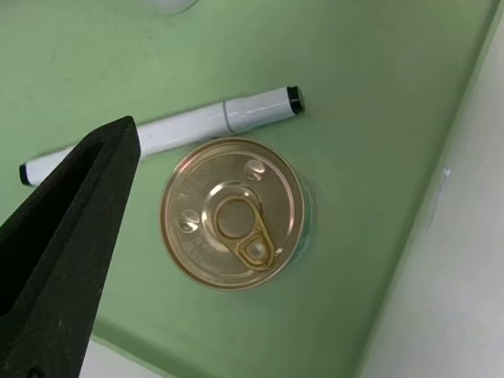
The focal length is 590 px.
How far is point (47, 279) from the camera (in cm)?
7.6
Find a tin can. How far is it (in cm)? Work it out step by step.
Pixel: (236, 204)
Endpoints: (173, 258), (293, 169)
Size in the image = sqrt((293 - 173)^2 + (258 - 169)^2) = 149 px
Physical size: about 6.6 cm
Depth = focal length * physical size / size in the image = 590 * 6.6 / 149 = 26.1 cm
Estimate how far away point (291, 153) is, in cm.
29.4
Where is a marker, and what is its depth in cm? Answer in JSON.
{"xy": [231, 117], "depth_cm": 28.6}
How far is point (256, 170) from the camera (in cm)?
26.0
